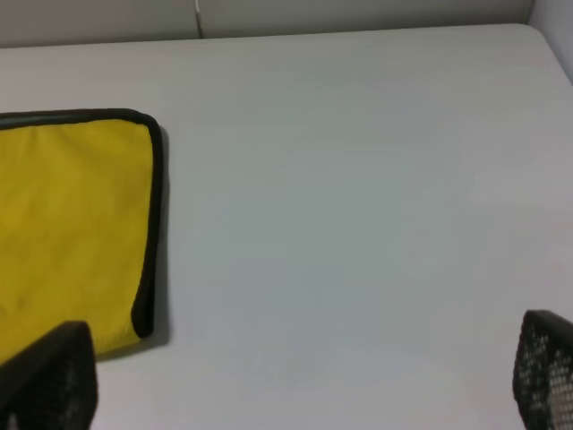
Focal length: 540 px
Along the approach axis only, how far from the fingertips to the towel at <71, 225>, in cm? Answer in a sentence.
For the fingertips to be even with the towel at <71, 225>, the arm must advance 33.4 cm.
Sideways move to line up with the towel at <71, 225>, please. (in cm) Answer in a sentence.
Seen from the wrist camera, the towel at <71, 225> is offset from the fingertips by 17.7 cm left.
